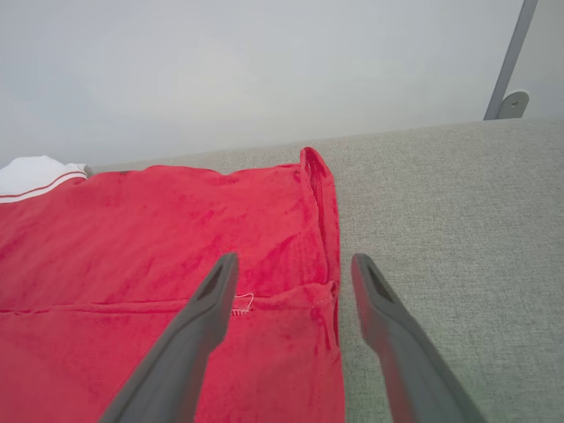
Q: With the point at x=318, y=327 as zero, what's the depth of the metal post at x=508, y=59, in centimetres? A rough figure will do.
A: 21 centimetres.
Q: Find the garment. Give the pixel, then the depth in centimetres.
A: x=149, y=234, 25 centimetres
Q: Is the point at x=538, y=133 or is the point at x=18, y=346 the farther one from the camera?
A: The point at x=538, y=133.
